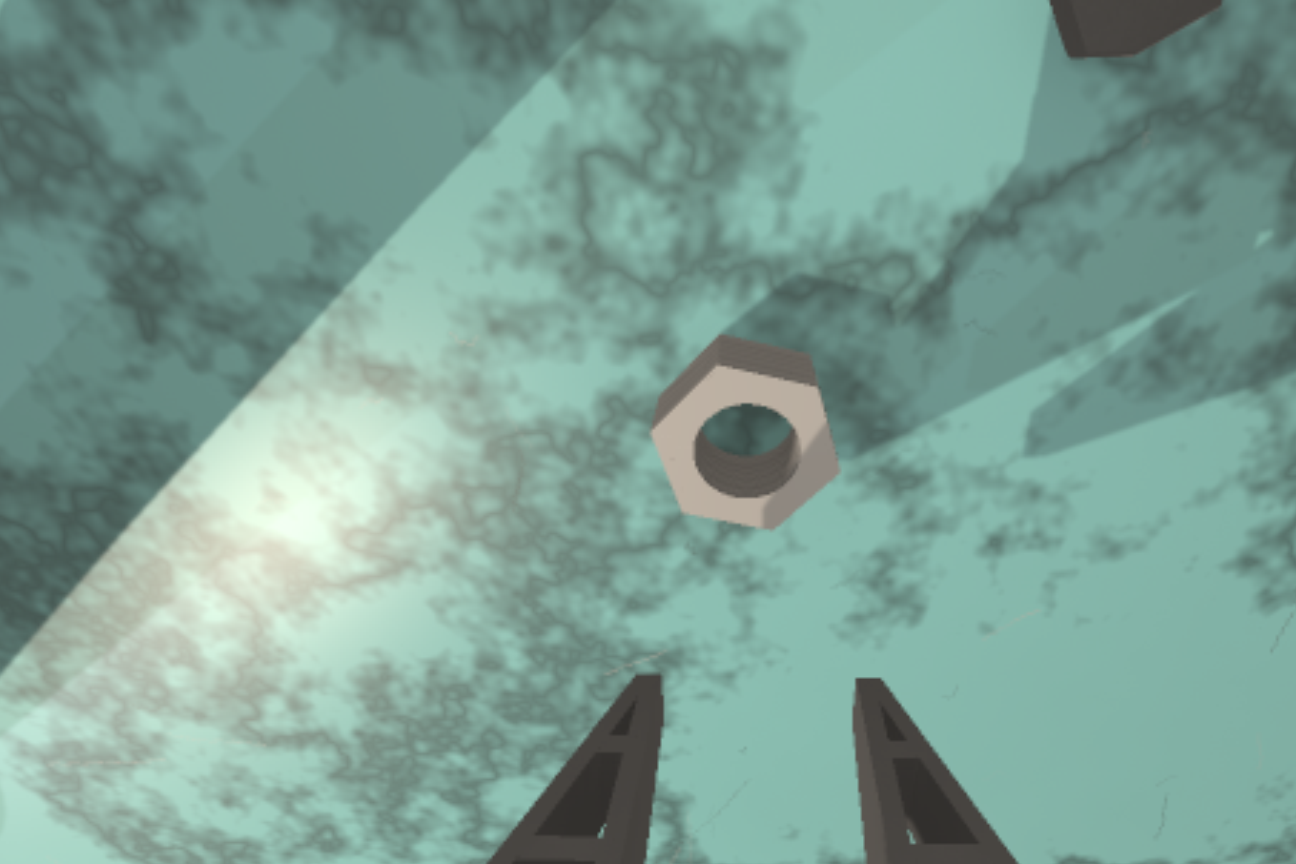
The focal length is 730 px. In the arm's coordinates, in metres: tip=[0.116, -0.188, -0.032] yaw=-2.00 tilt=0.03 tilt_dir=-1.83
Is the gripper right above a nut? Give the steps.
Nut: at (745, 476)
Spot straight below the gripper: (754, 549)
Gap right in the picture: about -0.001 m
Gap up in the picture: about 0.025 m
Picture right, in the arm's axes = (cos(yaw), sin(yaw)) = (cos(-2.00), sin(-2.00)) = (-0.416, -0.909)
Picture up, in the arm's axes = (-sin(yaw), cos(yaw)) = (0.909, -0.416)
Move = gap right * picture right + gap up * picture up = -0.001 * (-0.416, -0.909) + 0.025 * (0.909, -0.416) = (0.023, -0.009) m
New position = tip + move = (0.116, -0.188) + (0.023, -0.009) = (0.139, -0.197) m
Distance to move = sqrt(0.023^2 + (-0.009)^2) = 0.025 m
Lined up (within 0.02 m)? 0.025 >= 0.02, so no
